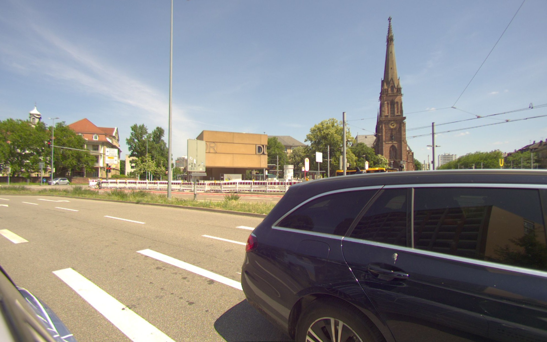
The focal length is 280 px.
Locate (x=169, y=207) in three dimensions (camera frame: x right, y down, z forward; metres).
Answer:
(-4.74, 1.71, 13.45)

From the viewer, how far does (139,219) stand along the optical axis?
9.82 meters

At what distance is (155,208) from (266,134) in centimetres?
2875

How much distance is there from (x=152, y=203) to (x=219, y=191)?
1569 centimetres

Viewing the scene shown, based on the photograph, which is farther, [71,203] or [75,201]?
[75,201]

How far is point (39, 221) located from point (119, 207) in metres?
4.42

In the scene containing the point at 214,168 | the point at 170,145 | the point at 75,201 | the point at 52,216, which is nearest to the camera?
the point at 52,216

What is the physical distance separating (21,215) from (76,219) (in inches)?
133

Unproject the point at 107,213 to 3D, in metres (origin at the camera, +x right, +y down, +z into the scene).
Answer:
(-6.65, 1.74, 11.69)

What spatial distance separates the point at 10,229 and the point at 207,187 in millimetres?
23467

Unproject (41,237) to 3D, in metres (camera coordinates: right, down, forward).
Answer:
(-5.67, 1.64, 7.09)

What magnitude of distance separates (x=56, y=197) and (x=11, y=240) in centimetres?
1879

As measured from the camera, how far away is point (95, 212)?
12163 millimetres

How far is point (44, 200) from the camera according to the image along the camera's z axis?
20.3 metres

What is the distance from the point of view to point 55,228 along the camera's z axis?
8.48 meters

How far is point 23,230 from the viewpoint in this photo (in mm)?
8308

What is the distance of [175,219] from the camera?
32.4 feet

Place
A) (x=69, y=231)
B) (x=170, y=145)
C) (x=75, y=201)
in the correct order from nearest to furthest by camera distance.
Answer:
(x=69, y=231), (x=170, y=145), (x=75, y=201)

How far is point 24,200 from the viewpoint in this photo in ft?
65.2

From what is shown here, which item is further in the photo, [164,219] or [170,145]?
[170,145]

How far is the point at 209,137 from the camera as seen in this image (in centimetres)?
3775

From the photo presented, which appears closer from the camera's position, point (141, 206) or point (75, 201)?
point (141, 206)

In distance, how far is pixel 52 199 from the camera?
20.5 metres
